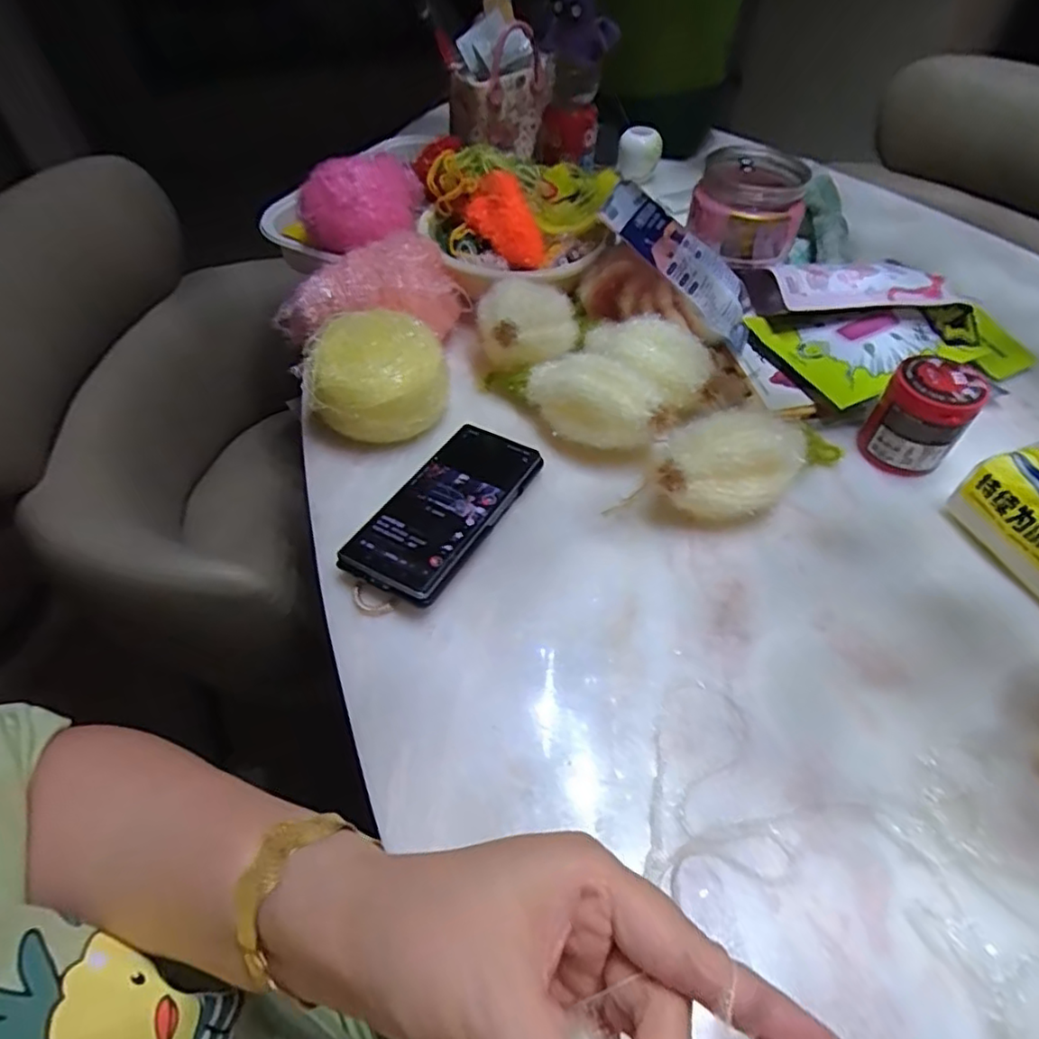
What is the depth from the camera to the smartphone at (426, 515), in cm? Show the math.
Edges: (501, 435), (376, 587)
Real size parallel to the image plane ≈ 14.5 cm
Size in the image = √((501 − 376)² + (587 − 435)²) = 197 px
Focal length ≈ 630 px
Depth = focal length × real size / size in the image = 630 × 14.5 / 197 = 46.4 cm
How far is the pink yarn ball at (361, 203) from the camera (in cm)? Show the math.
Edges: (298, 200), (424, 200)
Real size parallel to the image plane ≈ 12.9 cm
Size in the image = 424 − 298 = 126 px
Depth = focal length × real size / size in the image = 630 × 12.9 / 126 = 64.5 cm
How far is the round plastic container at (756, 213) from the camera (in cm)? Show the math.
Edges: (689, 208), (805, 207)
Real size parallel to the image plane ≈ 11.7 cm
Size in the image = √((805 − 689)² + (208 − 207)²) = 116 px
Depth = focal length × real size / size in the image = 630 × 11.7 / 116 = 63.5 cm
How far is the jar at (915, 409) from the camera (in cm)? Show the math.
Edges: (957, 362), (884, 471)
Real size parallel to the image plane ≈ 10.3 cm
Size in the image = √((957 − 884)² + (471 − 362)²) = 131 px
Depth = focal length × real size / size in the image = 630 × 10.3 / 131 = 49.5 cm
